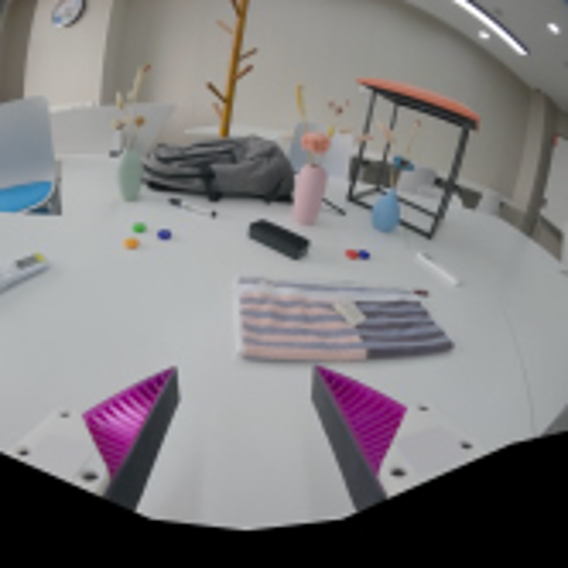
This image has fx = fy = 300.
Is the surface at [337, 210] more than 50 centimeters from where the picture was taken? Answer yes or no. yes
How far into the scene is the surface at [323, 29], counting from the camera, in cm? 202.6 centimeters
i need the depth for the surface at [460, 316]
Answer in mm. 544 millimeters
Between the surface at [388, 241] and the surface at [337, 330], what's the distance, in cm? 47.3 centimeters
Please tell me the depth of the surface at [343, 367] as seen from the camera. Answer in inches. 15.1 inches
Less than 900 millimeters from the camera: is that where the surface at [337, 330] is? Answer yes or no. yes
